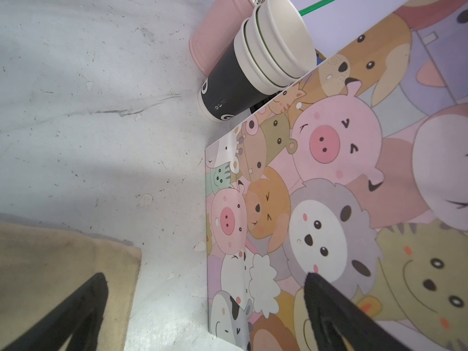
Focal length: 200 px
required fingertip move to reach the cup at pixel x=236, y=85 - 3.2cm to the right / 6.9cm up / 19.4cm forward.
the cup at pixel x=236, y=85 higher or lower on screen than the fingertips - Higher.
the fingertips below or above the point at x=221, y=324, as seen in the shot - Above.
